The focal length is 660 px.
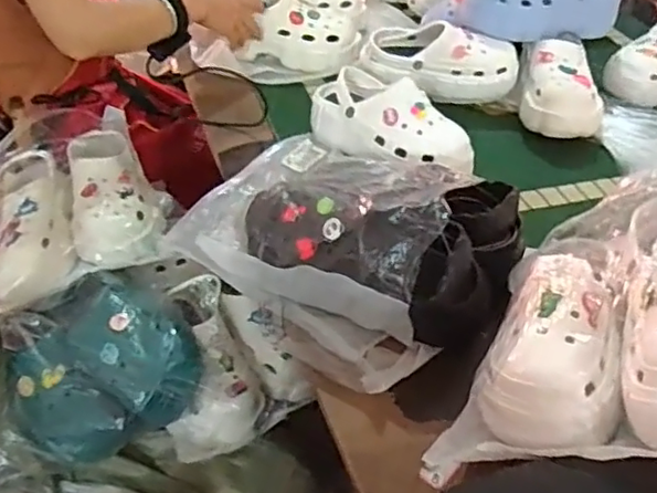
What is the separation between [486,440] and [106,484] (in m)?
0.591

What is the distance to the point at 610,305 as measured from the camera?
60.0cm

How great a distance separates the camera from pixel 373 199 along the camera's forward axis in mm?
665

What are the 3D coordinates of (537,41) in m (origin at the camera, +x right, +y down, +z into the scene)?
(0.333, -0.327, 1.050)

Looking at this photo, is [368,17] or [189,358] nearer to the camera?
[189,358]

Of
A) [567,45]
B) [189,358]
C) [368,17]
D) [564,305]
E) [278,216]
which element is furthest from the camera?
[368,17]

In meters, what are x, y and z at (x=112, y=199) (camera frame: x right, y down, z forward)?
(-0.301, -0.065, 0.913)

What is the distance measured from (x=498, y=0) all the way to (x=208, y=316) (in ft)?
2.178

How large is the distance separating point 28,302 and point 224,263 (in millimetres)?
337

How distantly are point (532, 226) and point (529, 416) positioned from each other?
40.4 centimetres

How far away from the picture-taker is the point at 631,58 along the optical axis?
1082 millimetres

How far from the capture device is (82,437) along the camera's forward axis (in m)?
0.793

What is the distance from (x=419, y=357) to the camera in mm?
673

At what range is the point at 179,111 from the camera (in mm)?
1248

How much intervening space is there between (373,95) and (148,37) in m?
0.333

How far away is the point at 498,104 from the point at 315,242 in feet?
1.732

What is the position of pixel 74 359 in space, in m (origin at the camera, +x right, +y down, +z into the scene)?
(-0.317, 0.141, 0.819)

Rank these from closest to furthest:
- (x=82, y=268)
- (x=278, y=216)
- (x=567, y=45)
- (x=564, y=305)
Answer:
(x=564, y=305) → (x=278, y=216) → (x=82, y=268) → (x=567, y=45)

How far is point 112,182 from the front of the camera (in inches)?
36.83

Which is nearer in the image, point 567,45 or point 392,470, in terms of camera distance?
point 392,470

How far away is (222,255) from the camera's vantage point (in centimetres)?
71.7

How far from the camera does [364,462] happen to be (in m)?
0.601

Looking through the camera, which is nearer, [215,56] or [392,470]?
[392,470]
